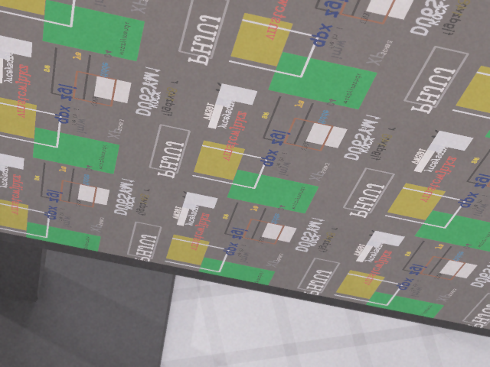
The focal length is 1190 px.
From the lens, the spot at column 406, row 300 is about 64.9 centimetres away.
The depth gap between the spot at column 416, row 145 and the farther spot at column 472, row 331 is 15.6 centimetres.
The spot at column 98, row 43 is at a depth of 48.3 centimetres.
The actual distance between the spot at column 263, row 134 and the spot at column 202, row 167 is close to 4.4 centimetres.
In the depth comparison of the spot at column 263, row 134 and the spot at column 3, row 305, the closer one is the spot at column 263, row 134.
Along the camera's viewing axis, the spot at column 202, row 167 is 55.5 centimetres out.
